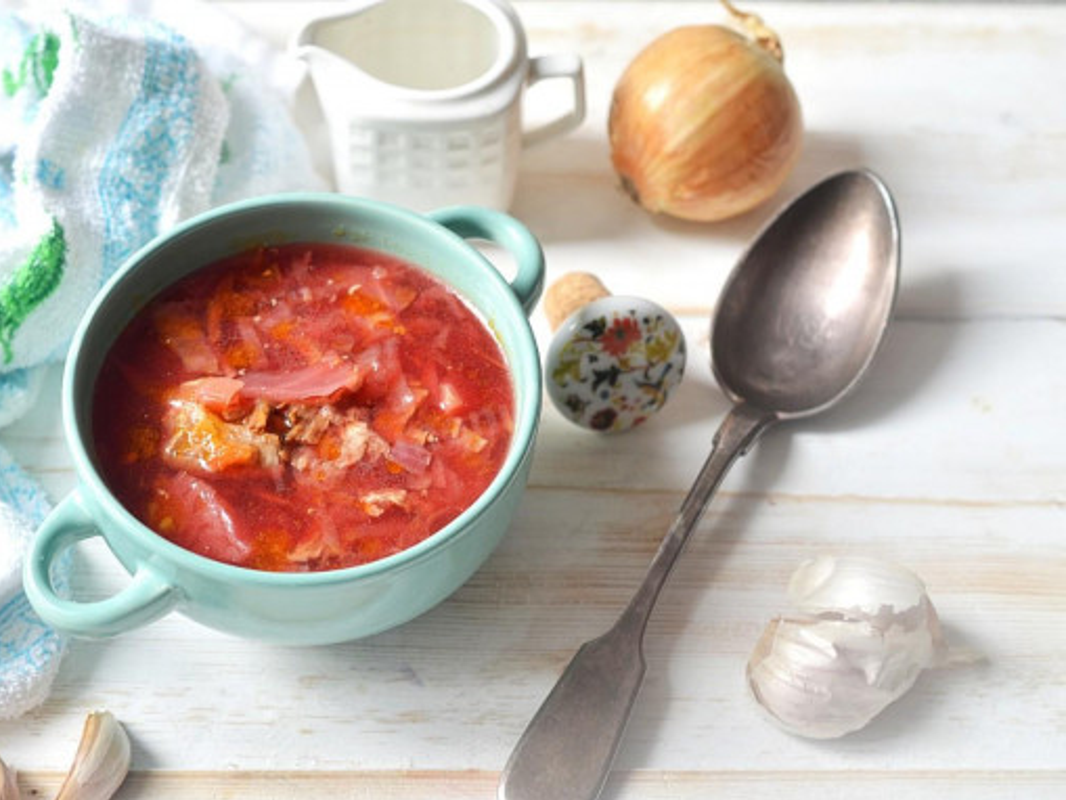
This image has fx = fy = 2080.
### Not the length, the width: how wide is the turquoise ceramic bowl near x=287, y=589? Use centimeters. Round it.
Around 10 cm.

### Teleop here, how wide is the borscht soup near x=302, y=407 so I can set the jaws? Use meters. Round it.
Around 0.10 m.

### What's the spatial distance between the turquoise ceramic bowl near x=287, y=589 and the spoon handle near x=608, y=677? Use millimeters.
Around 88 mm.

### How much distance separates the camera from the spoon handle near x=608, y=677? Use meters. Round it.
Around 0.50 m.

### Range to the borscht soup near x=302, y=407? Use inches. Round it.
Around 19 in.

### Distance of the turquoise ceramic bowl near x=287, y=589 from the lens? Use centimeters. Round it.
Around 45 cm.

